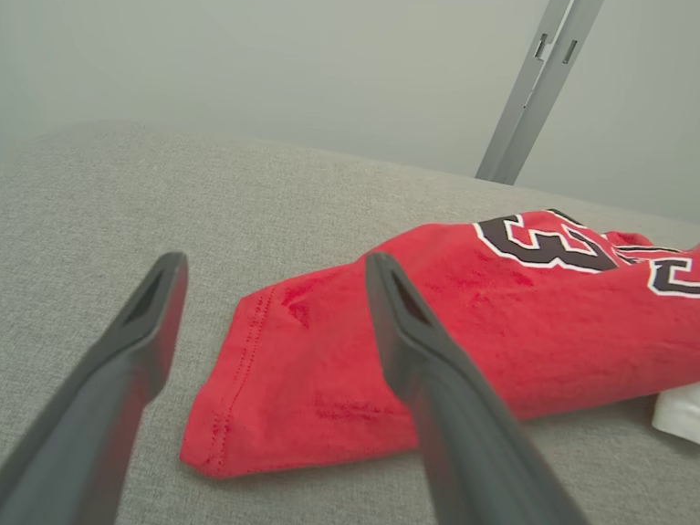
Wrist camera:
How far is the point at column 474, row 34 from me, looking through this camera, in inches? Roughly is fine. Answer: 28 in
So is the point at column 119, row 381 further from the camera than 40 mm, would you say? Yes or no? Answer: Yes
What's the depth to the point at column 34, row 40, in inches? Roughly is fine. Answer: 26 in
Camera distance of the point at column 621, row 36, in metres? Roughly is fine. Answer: 0.74 m
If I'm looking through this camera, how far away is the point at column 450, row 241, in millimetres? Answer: 264 mm
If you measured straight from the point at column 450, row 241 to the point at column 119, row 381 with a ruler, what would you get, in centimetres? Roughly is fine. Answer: 22 cm
